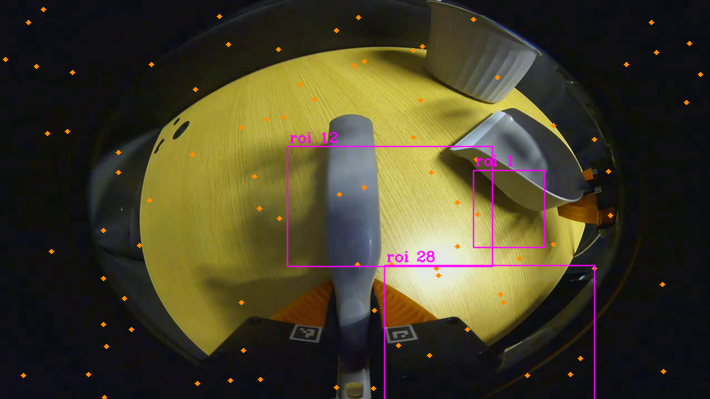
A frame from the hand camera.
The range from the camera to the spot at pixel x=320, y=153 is 16.0 cm.
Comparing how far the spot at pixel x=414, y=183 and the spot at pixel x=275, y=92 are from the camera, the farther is the spot at pixel x=275, y=92.
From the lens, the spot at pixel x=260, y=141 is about 16.7 cm away.
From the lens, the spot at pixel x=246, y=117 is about 18.2 cm away.
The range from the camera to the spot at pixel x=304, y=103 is 18.4 cm.
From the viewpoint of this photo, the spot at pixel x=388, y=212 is 14.5 cm away.
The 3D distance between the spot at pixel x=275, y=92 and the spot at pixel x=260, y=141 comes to 11.6 cm.
